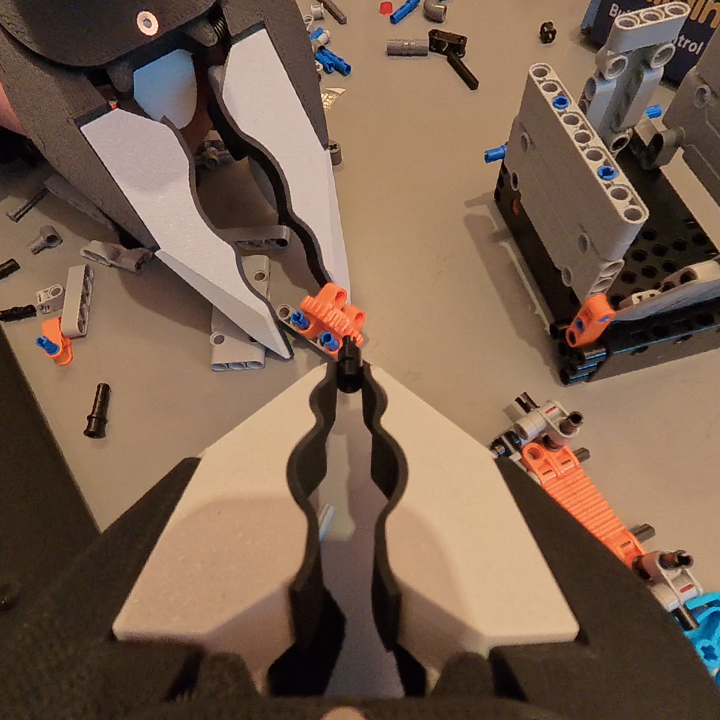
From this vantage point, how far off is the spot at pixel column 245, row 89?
around 169 millimeters
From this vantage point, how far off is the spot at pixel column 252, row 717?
around 46 millimeters
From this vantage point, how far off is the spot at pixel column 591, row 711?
around 52 millimeters
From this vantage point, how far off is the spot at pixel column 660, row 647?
around 59 millimeters
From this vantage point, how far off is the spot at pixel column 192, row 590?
around 64 millimeters
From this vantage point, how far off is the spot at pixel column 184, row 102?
around 186 millimeters
